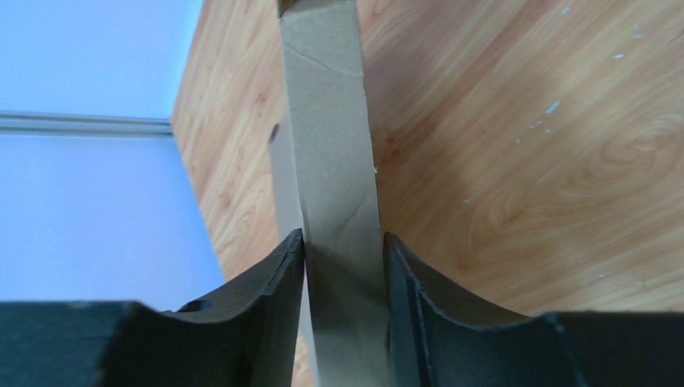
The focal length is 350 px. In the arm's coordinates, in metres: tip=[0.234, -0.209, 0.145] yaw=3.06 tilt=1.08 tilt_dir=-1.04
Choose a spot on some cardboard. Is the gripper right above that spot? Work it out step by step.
Cardboard: at (321, 149)
Going straight down, the gripper lands at: (486, 212)
Gap right in the image ≈ 0.005 m, ignoring height (the point only appears left of the landing spot because of the viewpoint)
Gap up in the image ≈ 0.037 m
Image right, in the arm's axes = (cos(yaw), sin(yaw)) = (cos(3.06), sin(3.06)) = (-0.997, 0.082)
Image up, in the arm's axes = (-sin(yaw), cos(yaw)) = (-0.082, -0.997)
Move = gap right * image right + gap up * image up = 0.005 * (-0.997, 0.082) + 0.037 * (-0.082, -0.997) = (-0.008, -0.036) m
Target = tip + move = (0.234, -0.209) + (-0.008, -0.036) = (0.226, -0.245) m
Distance to move = sqrt((-0.008)^2 + (-0.036)^2) = 0.037 m
Lined up (within 0.02 m)? 0.037 >= 0.02, so no
